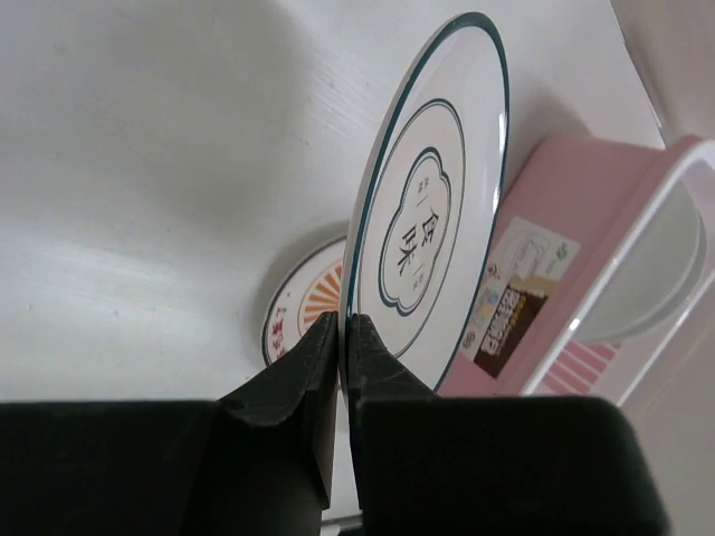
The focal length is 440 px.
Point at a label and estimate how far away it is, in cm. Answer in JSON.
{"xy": [527, 265], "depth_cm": 42.8}
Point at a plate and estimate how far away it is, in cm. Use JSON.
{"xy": [420, 231], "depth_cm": 19.1}
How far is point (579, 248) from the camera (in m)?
0.394
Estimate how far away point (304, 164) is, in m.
0.327
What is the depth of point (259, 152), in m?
0.304
